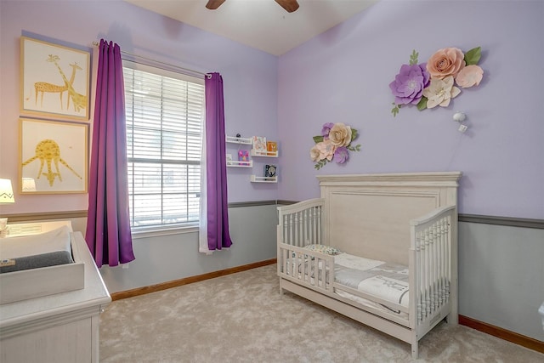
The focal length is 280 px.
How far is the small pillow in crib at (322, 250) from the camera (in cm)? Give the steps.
Endpoints: (307, 245), (339, 253)
True size ~ 31.2 cm
Size in pixels = sqrt((339 - 307)**2 + (253 - 245)**2) = 33 px
Depth = focal length * true size / size in pixels = 280 * 31.2 / 33 = 264.7 cm
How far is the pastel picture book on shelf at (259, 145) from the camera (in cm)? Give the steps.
Endpoints: (259, 136), (259, 152)
True size ~ 19.6 cm
Size in pixels = 152 - 136 = 16 px
Depth = focal length * true size / size in pixels = 280 * 19.6 / 16 = 343.0 cm
